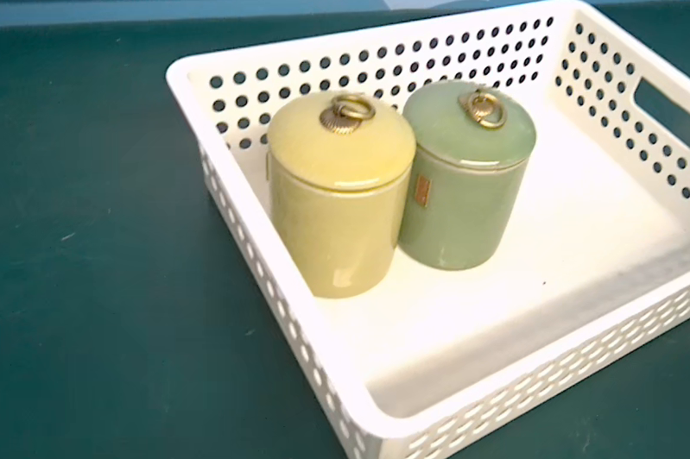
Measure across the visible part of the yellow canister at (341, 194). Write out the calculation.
True size ≈ 10.7 cm
Edge pixels: (341, 92), (341, 297)
Size in pixels = 297 - 92 = 205 px
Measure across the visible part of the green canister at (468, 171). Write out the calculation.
True size ≈ 10.4 cm
Edge pixels: (465, 267), (471, 82)
Size in pixels = sqrt((471 - 465)^2 + (267 - 82)^2) = 185 px
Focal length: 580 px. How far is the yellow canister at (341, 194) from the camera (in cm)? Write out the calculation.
Distance = focal length * true size / size in pixels = 580 * 10.7 / 205 = 30.3 cm
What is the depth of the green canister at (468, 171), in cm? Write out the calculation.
Distance = focal length * true size / size in pixels = 580 * 10.4 / 185 = 32.6 cm
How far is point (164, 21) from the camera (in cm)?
49.9
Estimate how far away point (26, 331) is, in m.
0.297
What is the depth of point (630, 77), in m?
0.447
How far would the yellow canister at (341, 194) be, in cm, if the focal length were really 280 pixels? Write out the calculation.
Distance = focal length * true size / size in pixels = 280 * 10.7 / 205 = 14.6 cm
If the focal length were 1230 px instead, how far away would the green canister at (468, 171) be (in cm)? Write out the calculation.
Distance = focal length * true size / size in pixels = 1230 * 10.4 / 185 = 69.1 cm
